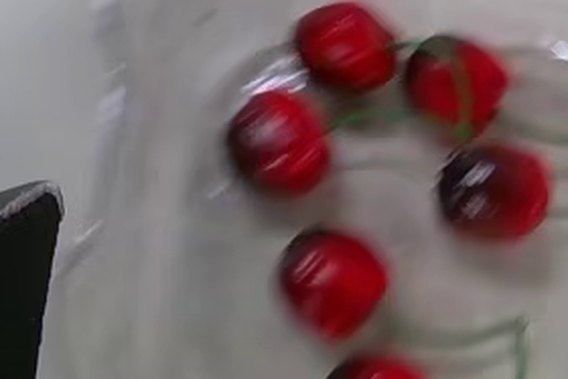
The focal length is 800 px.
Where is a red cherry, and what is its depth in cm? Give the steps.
Position in the image: (343, 41)
Opposite edges: (310, 12), (382, 84)
Span in pixels = √((382 − 310)² + (84 − 12)²) = 102 px
Actual span ≈ 3.0 cm
Distance = focal length × actual span / span in pixels = 800 × 3.0 / 102 = 23.5 cm
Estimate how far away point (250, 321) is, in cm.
23.1
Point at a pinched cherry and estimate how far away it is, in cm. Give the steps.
Position in the image: (329, 270)
Opposite edges: (293, 240), (369, 316)
Span in pixels = √((369 − 293)² + (316 − 240)²) = 107 px
Actual span ≈ 2.9 cm
Distance = focal length × actual span / span in pixels = 800 × 2.9 / 107 = 21.7 cm
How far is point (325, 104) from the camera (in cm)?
25.0
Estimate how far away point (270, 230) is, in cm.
24.0
